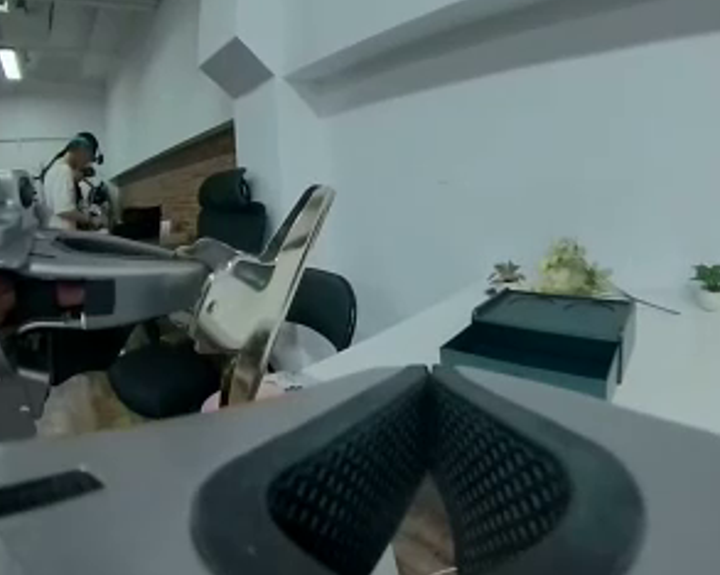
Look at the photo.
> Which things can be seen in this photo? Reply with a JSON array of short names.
["robot gripper", "robot arm", "open box", "flowers", "potted plants", "white table", "black chairs", "person", "ceiling light"]
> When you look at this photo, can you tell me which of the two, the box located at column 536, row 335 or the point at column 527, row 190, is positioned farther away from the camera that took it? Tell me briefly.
the point at column 527, row 190
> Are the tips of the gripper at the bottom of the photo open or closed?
Closed, or very nearly so
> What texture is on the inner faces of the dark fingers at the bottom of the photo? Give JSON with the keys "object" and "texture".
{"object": "gripper fingers", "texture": "grid of small raised bumps or dimples"}
